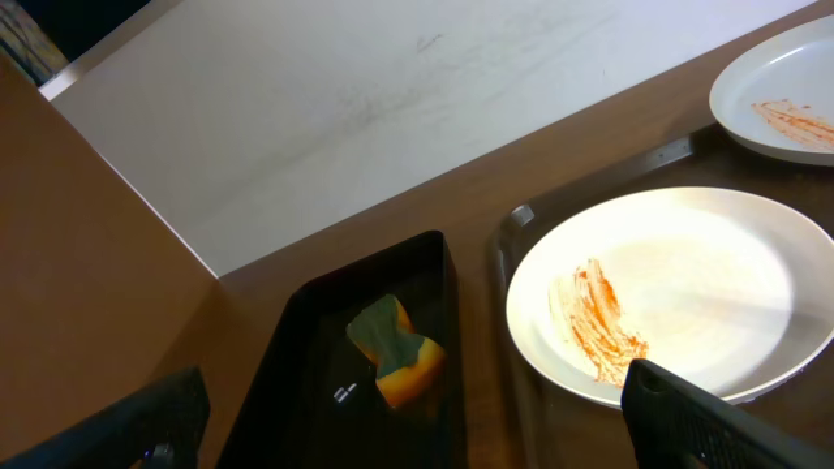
How much more forward travel do the fingers need to be level with the plate seen at 713,255? Answer in centimetres. Answer: 17.2 centimetres
Which way in the onboard image, up or down, gets the tool pointing at the tray seen at 571,430? Answer: down
Which way should the end effector shift to line up with the tray seen at 571,430, left or right? Answer: right
By how much should the gripper move forward to bring its tips level with the tray seen at 571,430? Answer in centimetres. Answer: 9.4 centimetres
Please say if the plate seen at 713,255 is on the left or right of the tool. Answer: right
